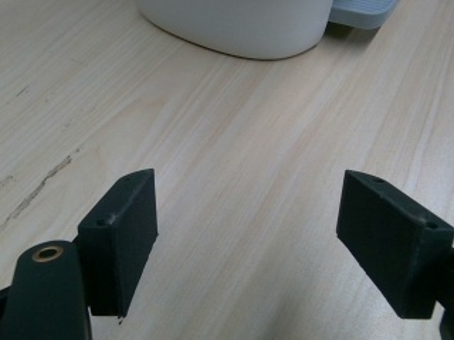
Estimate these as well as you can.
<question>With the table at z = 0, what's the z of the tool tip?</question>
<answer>2.0 in</answer>
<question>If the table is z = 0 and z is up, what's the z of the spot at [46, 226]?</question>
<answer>0.0 in</answer>
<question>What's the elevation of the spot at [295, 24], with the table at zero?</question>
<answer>1.2 in</answer>
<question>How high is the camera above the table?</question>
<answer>6.0 in</answer>
